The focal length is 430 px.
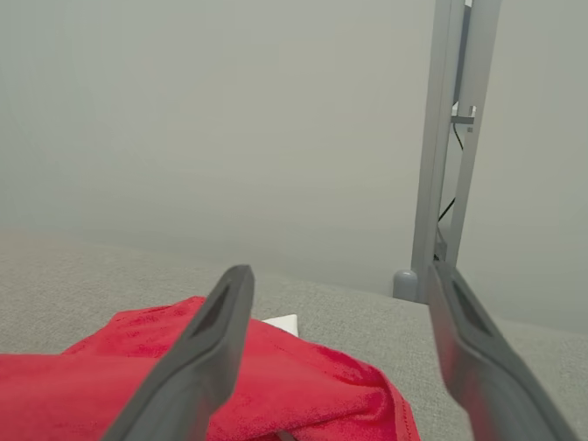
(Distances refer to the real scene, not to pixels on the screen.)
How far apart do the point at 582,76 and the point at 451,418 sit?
448 mm

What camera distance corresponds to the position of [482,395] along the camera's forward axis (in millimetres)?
70

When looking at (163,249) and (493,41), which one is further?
(163,249)

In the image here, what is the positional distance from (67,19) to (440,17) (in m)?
0.575

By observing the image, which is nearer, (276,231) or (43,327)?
(43,327)

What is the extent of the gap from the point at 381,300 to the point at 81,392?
0.866ft

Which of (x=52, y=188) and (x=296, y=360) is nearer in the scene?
(x=296, y=360)

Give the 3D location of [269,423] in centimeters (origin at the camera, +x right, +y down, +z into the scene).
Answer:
(-1.2, 10.2, 21.4)

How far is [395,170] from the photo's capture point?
24.34 inches

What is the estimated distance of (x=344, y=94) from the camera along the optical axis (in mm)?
606

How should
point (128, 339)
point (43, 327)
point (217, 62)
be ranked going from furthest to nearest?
point (217, 62) → point (43, 327) → point (128, 339)

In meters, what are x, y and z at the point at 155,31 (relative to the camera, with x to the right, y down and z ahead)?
(-0.206, -0.282, 0.677)

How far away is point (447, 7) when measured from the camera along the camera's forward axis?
1.708 ft

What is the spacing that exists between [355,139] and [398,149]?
0.063 m

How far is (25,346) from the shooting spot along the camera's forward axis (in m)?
0.347

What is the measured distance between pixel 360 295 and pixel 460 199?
276mm

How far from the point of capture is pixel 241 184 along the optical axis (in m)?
0.722

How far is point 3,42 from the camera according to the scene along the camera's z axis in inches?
30.99

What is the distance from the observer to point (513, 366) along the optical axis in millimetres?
71

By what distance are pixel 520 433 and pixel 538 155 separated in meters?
0.571

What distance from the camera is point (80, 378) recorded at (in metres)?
0.241

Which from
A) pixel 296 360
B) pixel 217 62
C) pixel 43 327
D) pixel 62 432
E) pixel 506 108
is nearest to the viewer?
pixel 62 432

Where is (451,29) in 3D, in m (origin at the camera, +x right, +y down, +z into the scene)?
(0.195, -0.238, 0.528)
